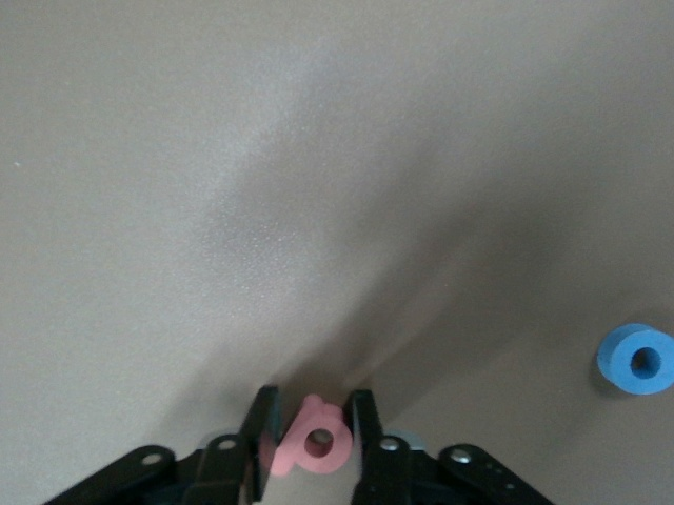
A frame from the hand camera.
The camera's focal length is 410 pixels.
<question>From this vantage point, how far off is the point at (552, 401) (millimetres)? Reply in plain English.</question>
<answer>Estimated at 157 mm.</answer>
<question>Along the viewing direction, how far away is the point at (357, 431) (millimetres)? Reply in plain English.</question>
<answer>Approximately 138 mm.</answer>
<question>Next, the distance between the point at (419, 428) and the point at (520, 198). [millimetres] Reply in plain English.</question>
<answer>~96 mm</answer>
